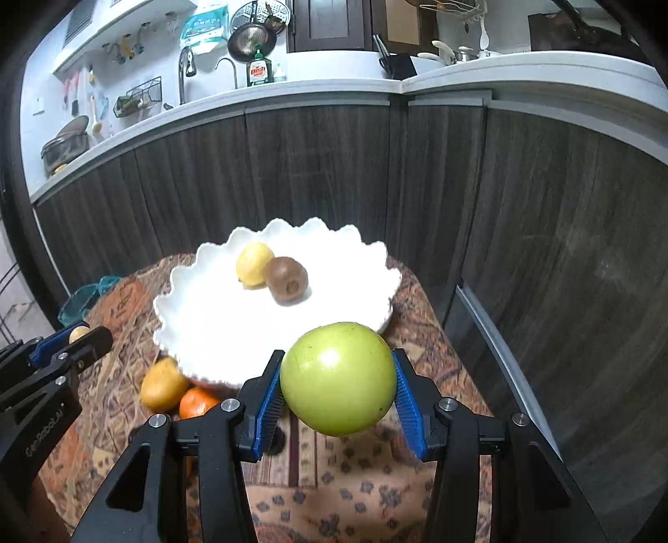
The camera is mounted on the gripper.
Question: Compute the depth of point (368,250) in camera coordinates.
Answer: 0.326 m from the camera.

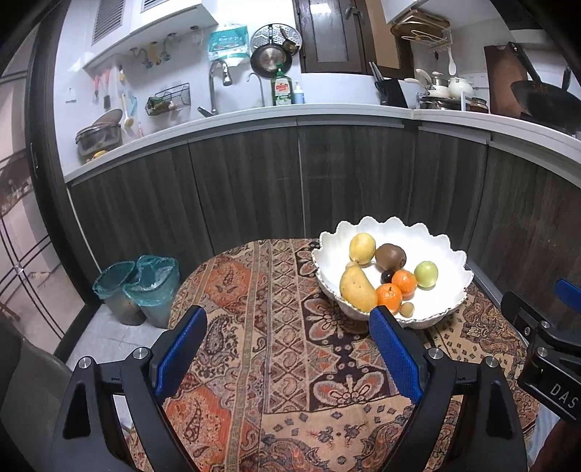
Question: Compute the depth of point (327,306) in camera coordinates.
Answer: 0.350 m from the camera.

